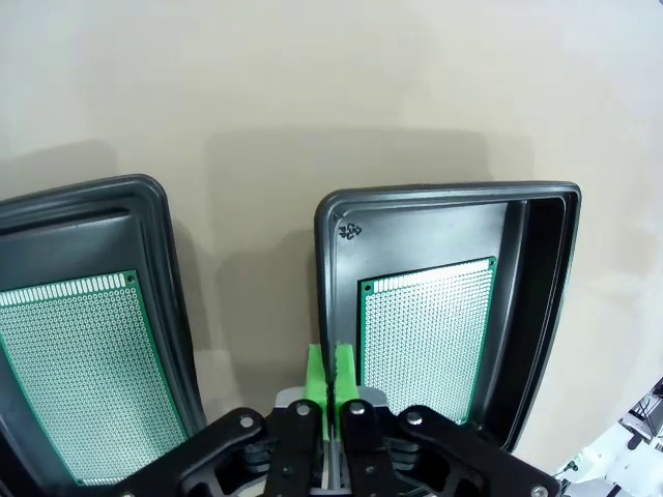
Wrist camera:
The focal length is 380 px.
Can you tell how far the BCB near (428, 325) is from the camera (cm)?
16.7cm.
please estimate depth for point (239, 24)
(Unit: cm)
12.7cm.
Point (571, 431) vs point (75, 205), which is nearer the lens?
Point (75, 205).
